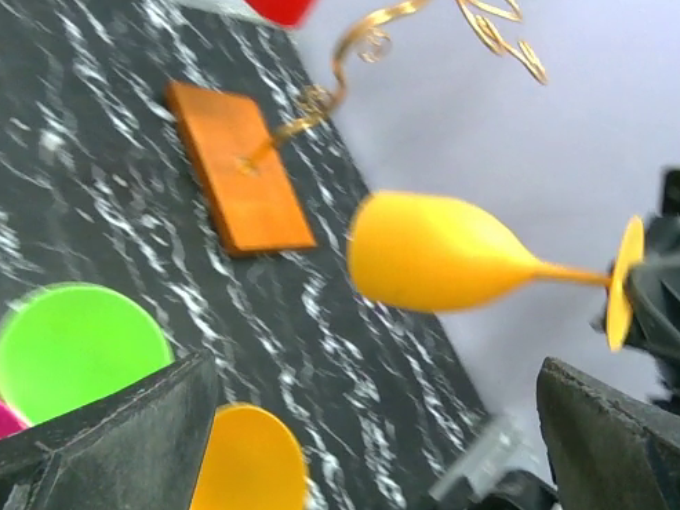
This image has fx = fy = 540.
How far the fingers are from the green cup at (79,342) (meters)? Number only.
0.215
